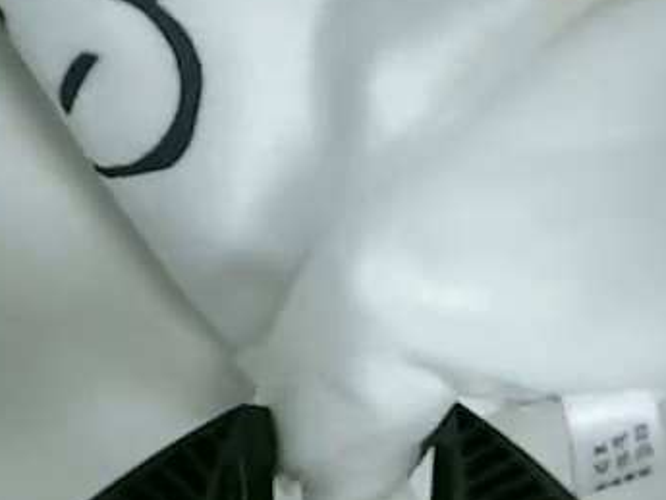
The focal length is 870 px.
Prompt: I need the depth offset of the surface at column 83, row 425 relative to the surface at column 454, row 51, please. In metres, please.
Response: 0.026 m

Prompt: Distance of the surface at column 109, row 20 from camera < 0.18 m?
Response: yes

Prompt: For this image, determine the depth of the surface at column 147, row 47. In metres, please.
Response: 0.130 m

Prompt: Tell me the distance between the surface at column 147, row 47 and the surface at column 109, row 20. In metres, please.
Response: 0.006 m

